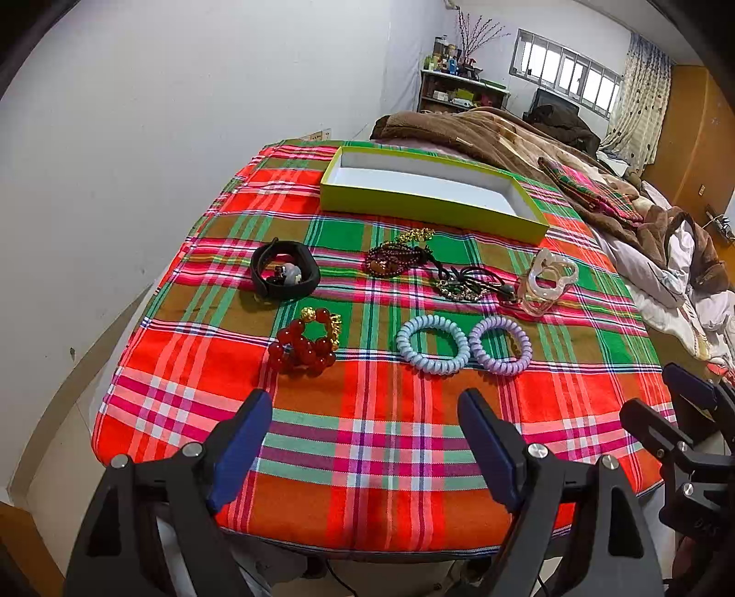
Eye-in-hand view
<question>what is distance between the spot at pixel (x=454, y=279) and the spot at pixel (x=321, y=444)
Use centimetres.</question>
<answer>17.6 centimetres</answer>
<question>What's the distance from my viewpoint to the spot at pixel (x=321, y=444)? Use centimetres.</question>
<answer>15.1 centimetres</answer>
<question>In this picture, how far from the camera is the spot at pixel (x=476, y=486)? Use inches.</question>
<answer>5.4 inches</answer>
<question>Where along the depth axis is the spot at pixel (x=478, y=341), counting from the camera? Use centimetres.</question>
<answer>19.2 centimetres</answer>
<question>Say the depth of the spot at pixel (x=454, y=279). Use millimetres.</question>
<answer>242 millimetres</answer>
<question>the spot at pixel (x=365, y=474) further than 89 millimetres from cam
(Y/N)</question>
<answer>Y</answer>
